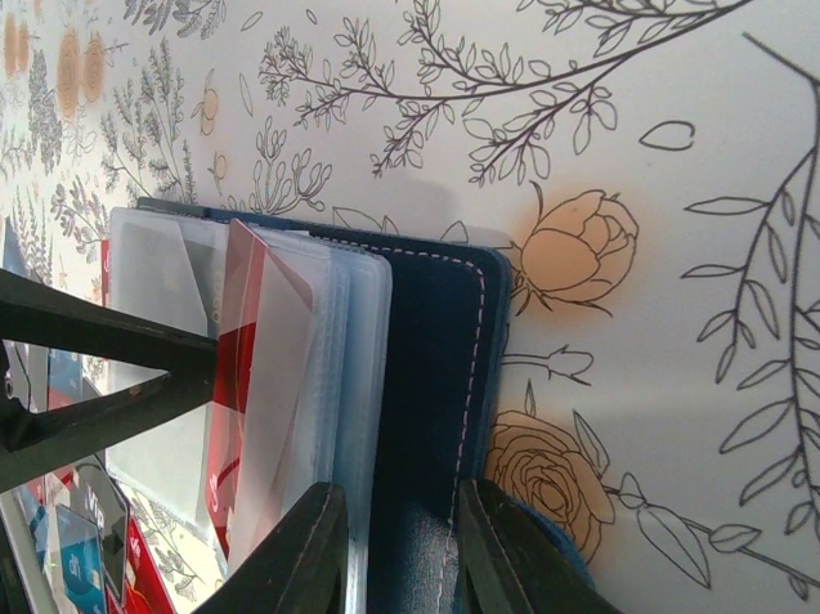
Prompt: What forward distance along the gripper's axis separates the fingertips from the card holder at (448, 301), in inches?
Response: 0.7 in.

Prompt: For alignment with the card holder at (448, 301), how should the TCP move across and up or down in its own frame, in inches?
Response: 0.2 in right; 1.3 in up.

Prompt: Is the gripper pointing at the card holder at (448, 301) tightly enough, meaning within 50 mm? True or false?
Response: True.

